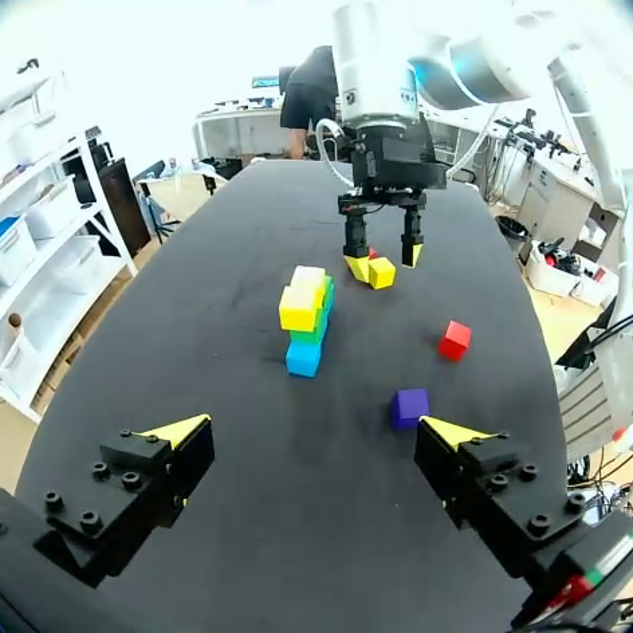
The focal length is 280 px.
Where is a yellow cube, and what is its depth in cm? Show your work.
Pixel: (298, 298)
Opposite edges: (297, 287), (297, 330)
Size in pixels = 330 - 287 = 43 px
Physical size: about 4.0 cm
Depth = focal length * physical size / size in pixels = 280 * 4.0 / 43 = 26.0 cm
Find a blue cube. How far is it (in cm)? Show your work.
Pixel: (305, 354)
Opposite edges: (286, 358), (319, 359)
Size in pixels = sqrt((319 - 286)^2 + (359 - 358)^2) = 33 px
Physical size: about 3.4 cm
Depth = focal length * physical size / size in pixels = 280 * 3.4 / 33 = 28.8 cm
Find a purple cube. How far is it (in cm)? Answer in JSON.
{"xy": [409, 405], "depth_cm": 24.7}
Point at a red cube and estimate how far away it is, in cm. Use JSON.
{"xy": [453, 343], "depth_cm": 29.7}
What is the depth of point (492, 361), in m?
0.307
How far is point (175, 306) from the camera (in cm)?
37.5
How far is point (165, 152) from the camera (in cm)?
209.8
